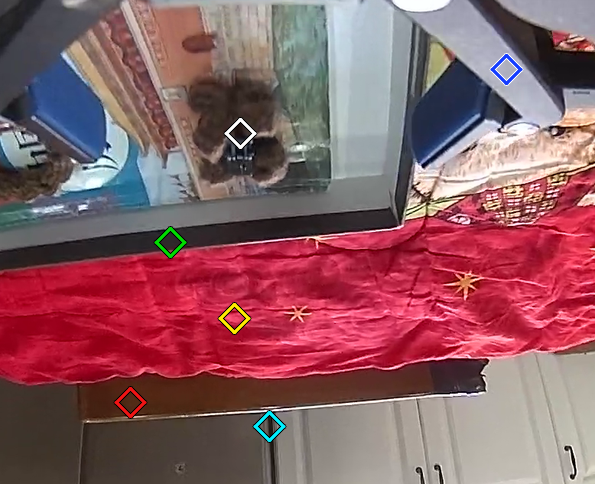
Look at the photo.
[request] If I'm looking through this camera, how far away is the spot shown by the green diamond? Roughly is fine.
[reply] 32 centimetres.
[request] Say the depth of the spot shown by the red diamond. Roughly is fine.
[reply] 58 centimetres.
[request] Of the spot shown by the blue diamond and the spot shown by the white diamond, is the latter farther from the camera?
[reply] Yes.
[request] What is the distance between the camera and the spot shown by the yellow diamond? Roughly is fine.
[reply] 45 centimetres.
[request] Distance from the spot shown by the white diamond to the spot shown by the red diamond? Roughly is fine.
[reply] 42 centimetres.
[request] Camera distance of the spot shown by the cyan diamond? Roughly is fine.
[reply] 167 centimetres.
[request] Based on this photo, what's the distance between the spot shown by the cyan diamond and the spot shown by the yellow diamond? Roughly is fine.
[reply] 131 centimetres.
